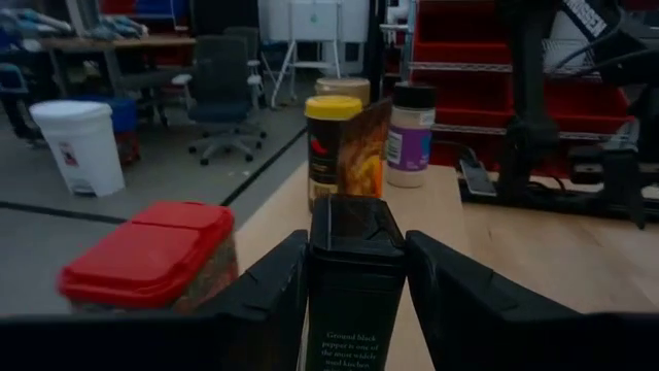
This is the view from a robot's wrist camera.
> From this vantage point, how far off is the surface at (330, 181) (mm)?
283mm
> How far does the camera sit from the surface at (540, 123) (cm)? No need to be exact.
57cm
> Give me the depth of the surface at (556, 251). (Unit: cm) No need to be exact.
50cm
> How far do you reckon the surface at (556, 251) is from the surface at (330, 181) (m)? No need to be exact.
0.42m
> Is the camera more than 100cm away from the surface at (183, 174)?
yes
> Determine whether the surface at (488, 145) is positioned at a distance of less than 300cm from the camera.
yes
